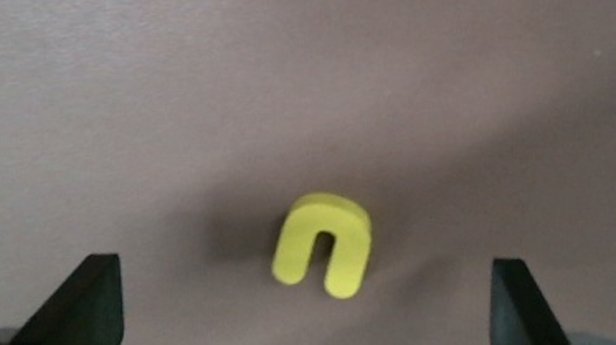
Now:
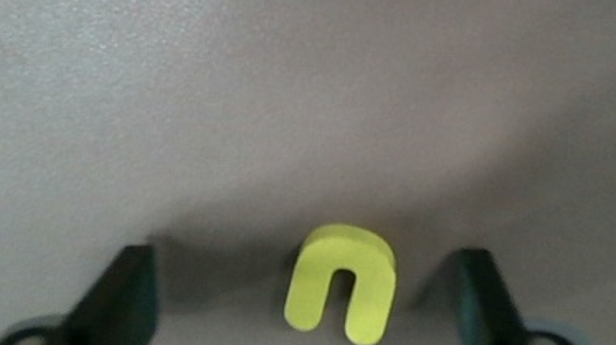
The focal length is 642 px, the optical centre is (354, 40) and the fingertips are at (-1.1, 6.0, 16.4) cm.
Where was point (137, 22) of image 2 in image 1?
[147, 12]
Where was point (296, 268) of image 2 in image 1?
[284, 229]
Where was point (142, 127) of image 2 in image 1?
[149, 105]
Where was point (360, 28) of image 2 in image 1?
[344, 22]
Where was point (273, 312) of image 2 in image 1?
[262, 268]
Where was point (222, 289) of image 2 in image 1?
[217, 247]
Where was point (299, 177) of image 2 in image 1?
[288, 151]
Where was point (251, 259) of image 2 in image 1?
[244, 222]
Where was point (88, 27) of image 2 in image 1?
[103, 16]
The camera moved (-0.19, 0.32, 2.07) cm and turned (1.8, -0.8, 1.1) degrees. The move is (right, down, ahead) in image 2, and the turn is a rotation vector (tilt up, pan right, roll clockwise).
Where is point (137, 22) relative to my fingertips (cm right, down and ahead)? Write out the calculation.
Match in image 1: (147, 12)
Lens distortion: small
Without the rotation = (147, 12) rotated by (-1.8, 0.8, -1.1) degrees = (157, 36)
Shift in x = 157 - 137 = 20 px
Pixels from centre = 157 - 354 = -197 px
Depth = (focal length · move right - pixels from centre · move ahead) / shift = (642 · (-0.19) - (-197) · 2.07) / 20 = (-121.98 - (-407.79)) / 20 = 285.81 / 20 = 14.3 cm
Right of the camera = (x - centre x) · depth / focal length = (137 - 354) · 14.3 / 642 = -4.8 cm
Down from the camera = (y - centre y) · depth / focal length = (22 - 40) · 14.3 / 642 = -0.4 cm
Offset = (right, down, depth) - fingertips = (-4.8, -0.4, 14.3) - (-1.1, 6.0, 16.4) = (-3.7, -6.4, -2.1) cm
Would the fingertips close on that exact spot? no
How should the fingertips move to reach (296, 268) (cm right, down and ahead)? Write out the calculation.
Match in image 1: (284, 229)
Lens distortion: small
Without the rotation = (284, 229) rotated by (-1.8, 0.8, -1.1) degrees = (296, 252)
Shift in y = 252 - 268 = -16 px
Pixels from centre = 252 - 40 = 212 px
Depth = (focal length · move down - pixels from centre · move ahead) / shift = (642 · 0.32 - 212 · 2.07) / (-16) = (205.44 - 438.84) / (-16) = -233.4 / (-16) = 14.6 cm
Right of the camera = (x - centre x) · depth / focal length = (296 - 354) · 14.6 / 642 = -1.3 cm
Down from the camera = (y - centre y) · depth / focal length = (268 - 40) · 14.6 / 642 = 5.2 cm
Offset = (right, down, depth) - fingertips = (-1.3, 5.2, 14.6) - (-1.1, 6.0, 16.4) = (-0.2, -0.8, -1.8) cm
Would the fingertips close on that exact spot? yes
